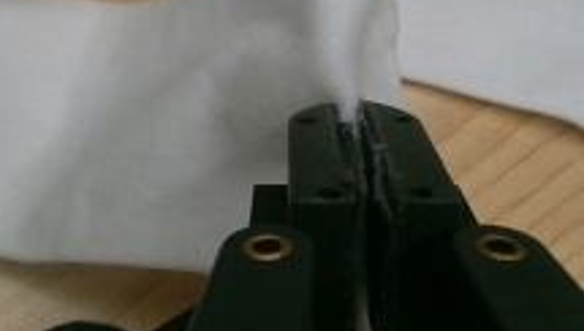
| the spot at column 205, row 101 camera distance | 0.135 m |
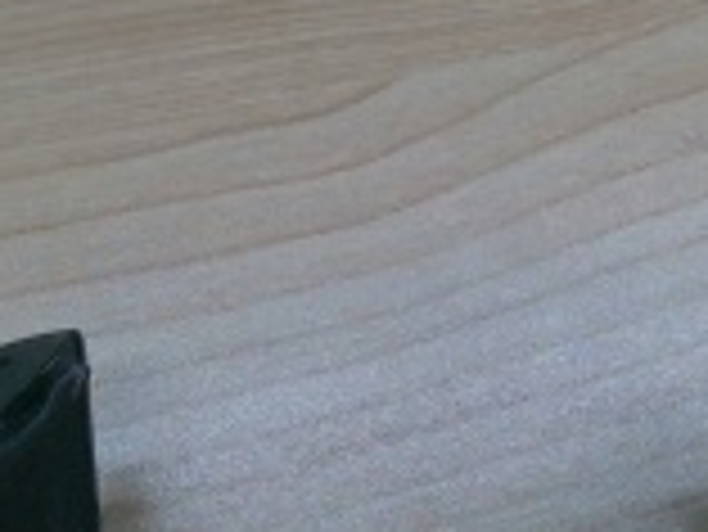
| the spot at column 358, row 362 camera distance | 0.114 m |
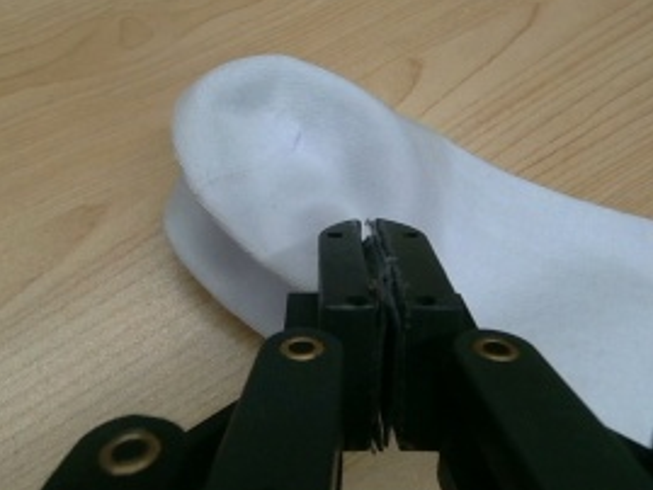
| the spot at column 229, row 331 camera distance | 0.127 m |
